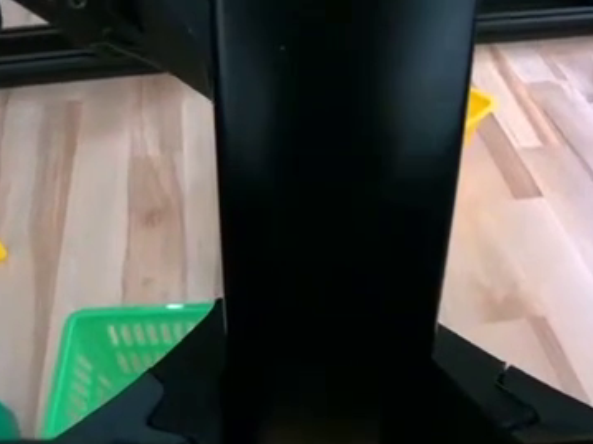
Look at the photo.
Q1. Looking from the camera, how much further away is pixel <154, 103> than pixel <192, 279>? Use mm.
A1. 122 mm

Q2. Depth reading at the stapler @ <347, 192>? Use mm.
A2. 68 mm

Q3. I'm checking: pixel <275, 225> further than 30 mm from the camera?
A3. Yep

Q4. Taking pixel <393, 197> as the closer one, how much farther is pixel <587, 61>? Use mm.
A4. 458 mm

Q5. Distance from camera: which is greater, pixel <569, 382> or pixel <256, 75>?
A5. Pixel <569, 382>

